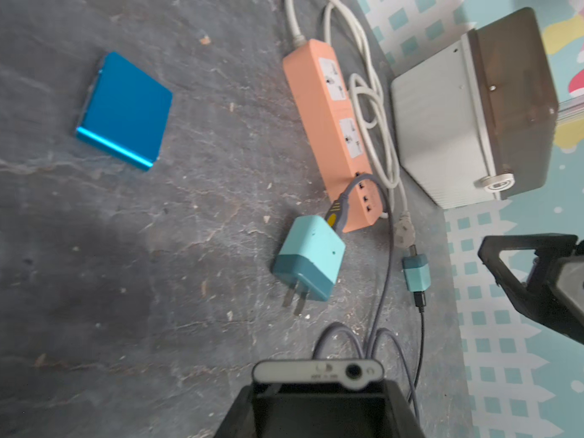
How far should the fingers shift up or down, in the wrist frame, to be in line with the orange power strip seen at 311,67? In centimetres, please.
Answer: Up: 10.5 centimeters
How far in front of the end effector tip, along its axis, is the orange power strip seen at 311,67? In centimetres, please.
Answer: 20.6 centimeters
how far in front of the tool tip is the plug seen at 306,268, along the approach
In centimetres, please.
Answer: 9.3 centimeters
How far left or right of the fingertips is the plug seen at 306,268? In centimetres, please.
Answer: Left: 0.5 centimeters
